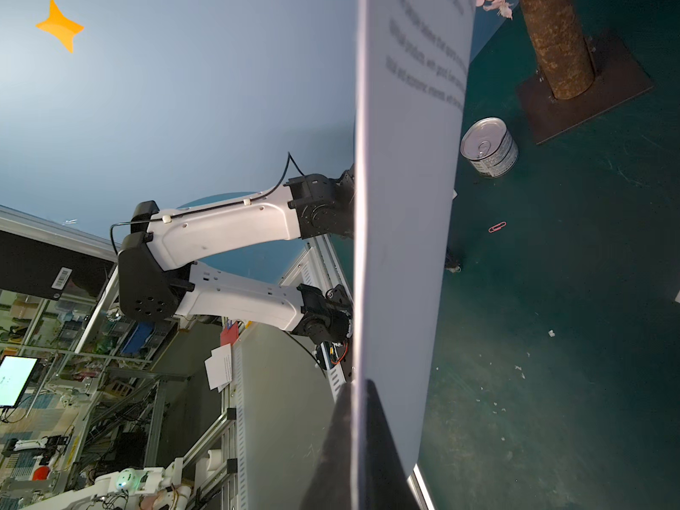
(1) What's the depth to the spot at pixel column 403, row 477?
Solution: about 6.3 centimeters
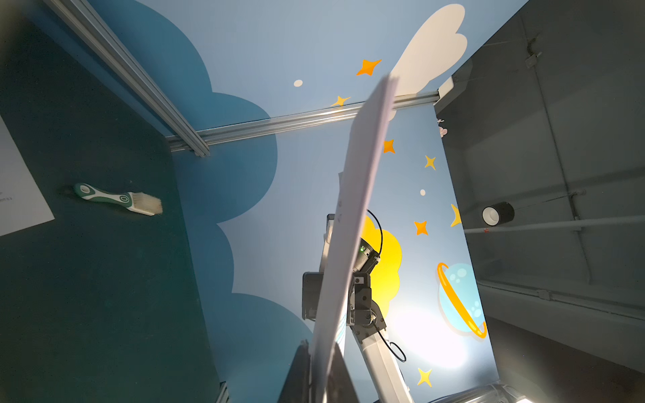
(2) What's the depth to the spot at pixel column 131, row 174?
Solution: about 45.8 centimeters
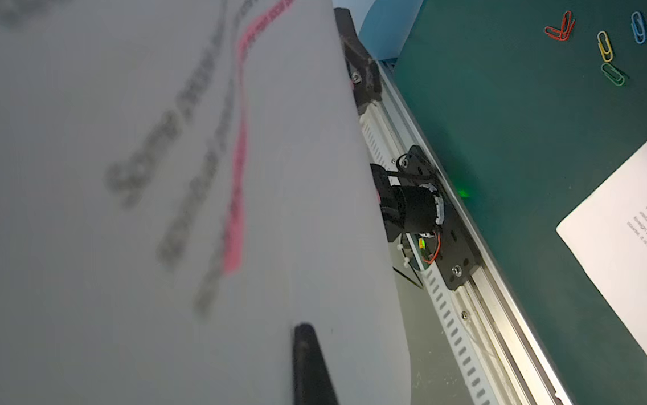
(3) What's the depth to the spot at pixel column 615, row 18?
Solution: about 35.3 centimeters
